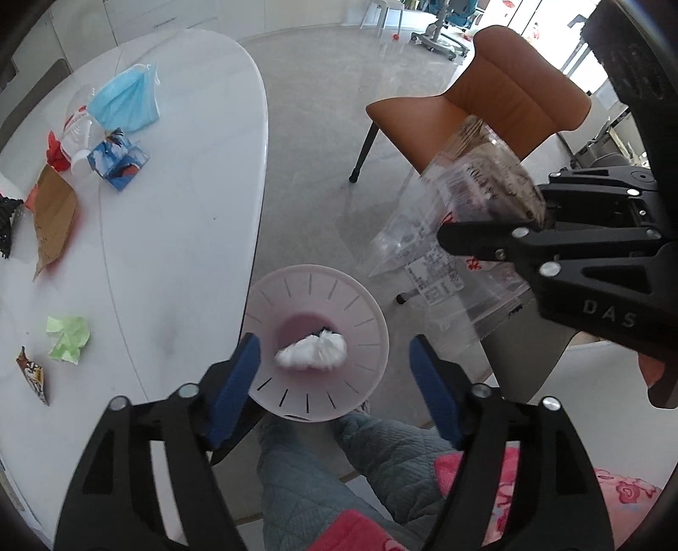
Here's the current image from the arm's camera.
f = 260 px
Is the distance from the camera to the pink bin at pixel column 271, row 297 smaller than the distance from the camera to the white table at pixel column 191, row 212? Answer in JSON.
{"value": false}

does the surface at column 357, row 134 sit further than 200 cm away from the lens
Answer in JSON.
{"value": false}

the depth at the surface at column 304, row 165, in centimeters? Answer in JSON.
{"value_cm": 109.1}

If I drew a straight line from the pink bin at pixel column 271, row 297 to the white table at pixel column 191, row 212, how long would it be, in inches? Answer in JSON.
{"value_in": 11.7}

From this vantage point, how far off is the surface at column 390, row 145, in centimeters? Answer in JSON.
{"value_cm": 120.3}

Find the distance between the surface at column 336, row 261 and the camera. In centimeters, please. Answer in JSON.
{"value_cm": 98.8}

